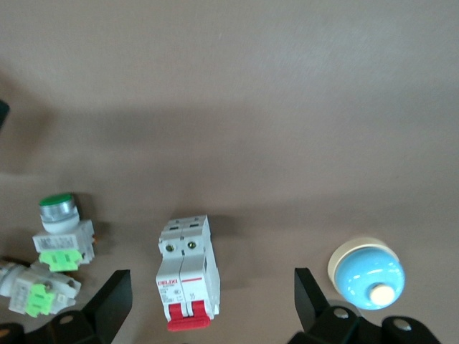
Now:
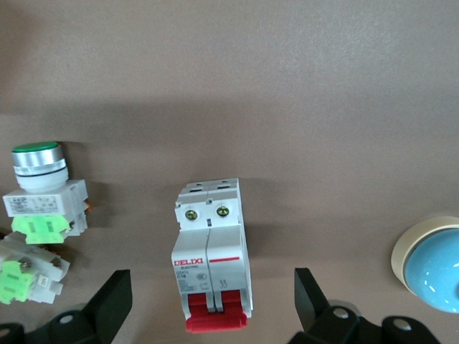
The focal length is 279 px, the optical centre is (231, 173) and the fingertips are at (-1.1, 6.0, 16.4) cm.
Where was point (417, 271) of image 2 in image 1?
[343, 279]
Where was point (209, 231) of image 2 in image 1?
[183, 258]
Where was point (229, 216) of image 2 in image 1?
[197, 247]
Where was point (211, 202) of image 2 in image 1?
[184, 238]
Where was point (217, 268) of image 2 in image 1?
[187, 286]
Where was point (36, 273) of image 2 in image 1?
[56, 292]
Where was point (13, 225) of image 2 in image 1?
[40, 258]
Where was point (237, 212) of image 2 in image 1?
[203, 244]
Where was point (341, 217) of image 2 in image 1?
[286, 241]
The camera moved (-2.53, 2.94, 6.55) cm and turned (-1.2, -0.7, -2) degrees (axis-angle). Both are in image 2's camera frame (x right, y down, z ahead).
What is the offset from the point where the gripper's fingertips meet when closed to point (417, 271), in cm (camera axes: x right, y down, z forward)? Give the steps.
In image 1: (343, 279)
Lens distortion: small
Without the rotation = (343, 279) rotated by (1.2, 0.7, 2) degrees = (342, 277)
Disparity in x = 342 - 417 = -75 px
Pixels from centre = 342 - 231 = 111 px
Depth = (focal length * move right - pixels from centre * move ahead) / disparity = (279 * (-2.53) - 111 * 6.55) / (-75) = (-705.87 - 727.05) / (-75) = -1432.92 / (-75) = 19.1 cm
Right of the camera ≈ 13.0 cm
Down from the camera ≈ 6.8 cm
Offset = (right, down, depth) - fingertips = (13.0, 6.8, 19.1) - (-1.1, 6.0, 16.4) = (14.1, 0.8, 2.7) cm
Would the fingertips close on that exact spot? no
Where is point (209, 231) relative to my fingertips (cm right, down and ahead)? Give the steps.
In image 1: (183, 258)
Lens distortion: small
Without the rotation = (183, 258) rotated by (1.2, 0.7, 2) degrees = (184, 250)
Disparity in x = 184 - 209 = -25 px
Pixels from centre = 184 - 231 = -47 px
Depth = (focal length * move right - pixels from centre * move ahead) / disparity = (279 * (-2.53) - (-47) * 6.55) / (-25) = (-705.87 - (-307.85)) / (-25) = -398.02 / (-25) = 15.9 cm
Right of the camera = (x - centre x) * depth / focal length = (209 - 231) * 15.9 / 279 = -1.3 cm
Down from the camera = (y - centre y) * depth / focal length = (231 - 173) * 15.9 / 279 = 3.3 cm
Offset = (right, down, depth) - fingertips = (-1.3, 3.3, 15.9) - (-1.1, 6.0, 16.4) = (-0.2, -2.7, -0.5) cm
Would the fingertips close on that exact spot? no
